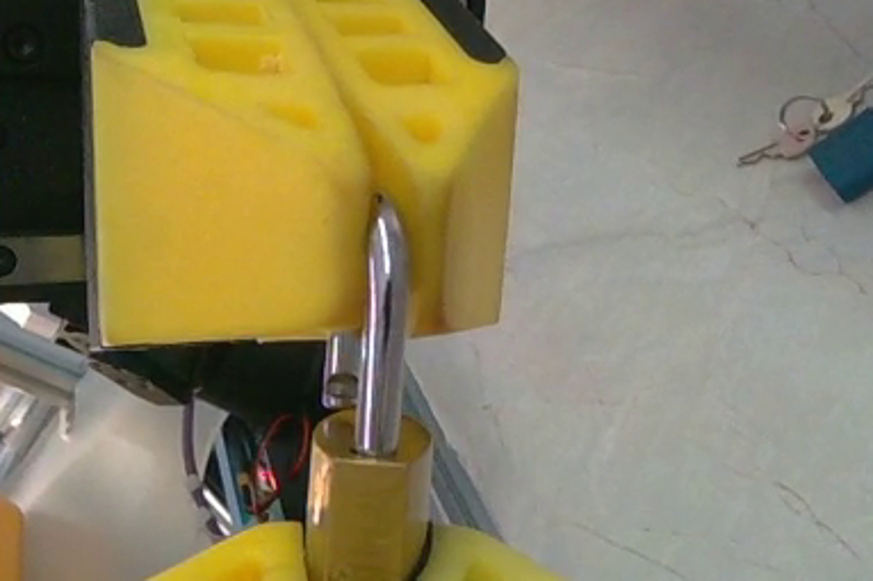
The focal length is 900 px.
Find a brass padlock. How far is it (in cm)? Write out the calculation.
Pixel: (361, 491)
Edges: (311, 468), (429, 479)
Span in the image = sqrt((429 - 311)^2 + (479 - 468)^2) = 119 px
Real span: about 1.1 cm
Depth = focal length * real span / span in the image = 900 * 1.1 / 119 = 8.3 cm
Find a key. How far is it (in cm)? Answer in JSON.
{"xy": [805, 137], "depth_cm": 32.2}
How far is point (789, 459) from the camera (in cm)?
27.2
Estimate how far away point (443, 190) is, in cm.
8.3
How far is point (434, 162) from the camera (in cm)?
8.5
